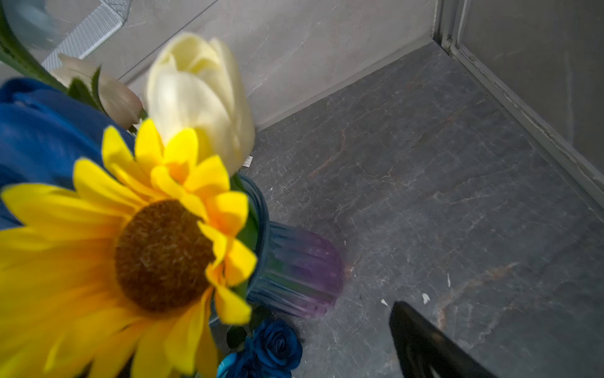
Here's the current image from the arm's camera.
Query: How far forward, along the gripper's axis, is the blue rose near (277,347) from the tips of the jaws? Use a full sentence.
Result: Measured along the approach axis, the fingertips are short of the blue rose near (277,347) by 9.1 cm.
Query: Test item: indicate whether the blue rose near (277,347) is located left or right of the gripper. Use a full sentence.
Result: In the photo, the blue rose near (277,347) is found to the left of the gripper.
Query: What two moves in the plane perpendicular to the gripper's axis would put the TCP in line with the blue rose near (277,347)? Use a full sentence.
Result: The in-plane displacement from the gripper axis to the blue rose near (277,347) amounts to 1.8 cm to the left and 19.5 cm down.
